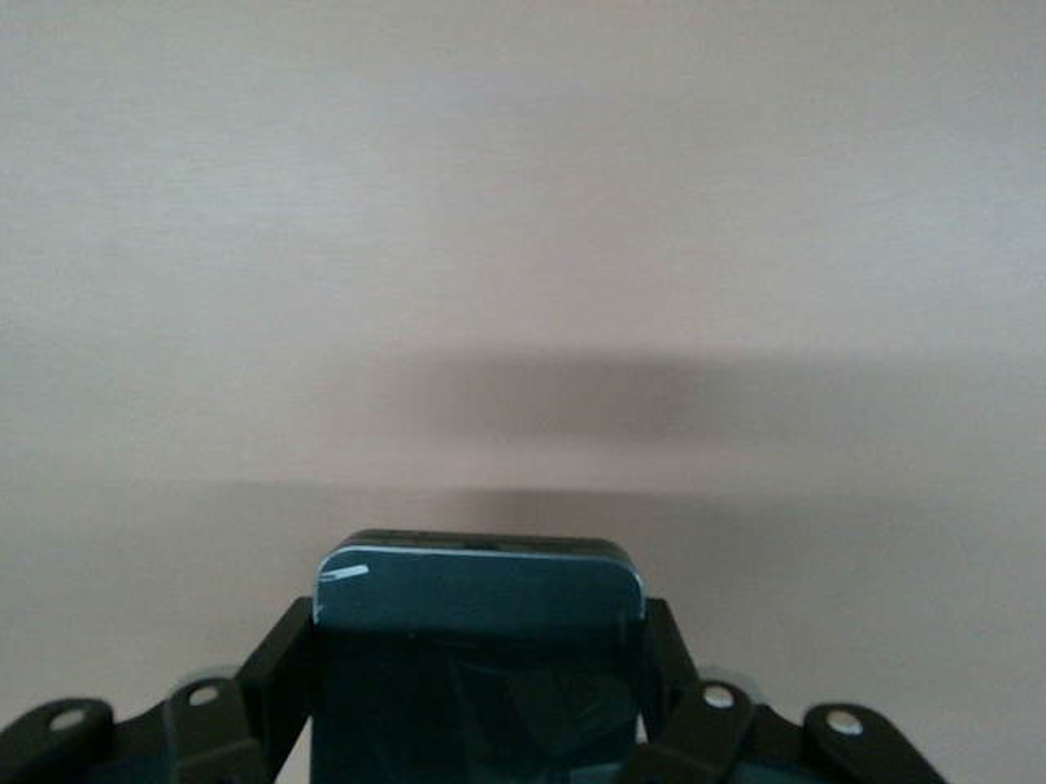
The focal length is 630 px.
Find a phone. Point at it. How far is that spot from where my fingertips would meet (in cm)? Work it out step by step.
Where the fingertips would meet: pixel (485, 624), depth ≈ 16.4 cm
Phone: pixel (481, 657), depth ≈ 13.7 cm
Forward = object depth − fingertip depth = 13.7 − 16.4 = -2.7 cm
Right of the fingertips ≈ 0.1 cm
Down from the fingertips ≈ -0.2 cm
Straight-line distance = √(forward² + right² + down²) = √((-2.7)² + 0.1² + (-0.2)²) = 2.7 cm
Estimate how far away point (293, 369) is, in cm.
21.9
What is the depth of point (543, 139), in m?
0.21
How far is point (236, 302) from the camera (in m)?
0.21
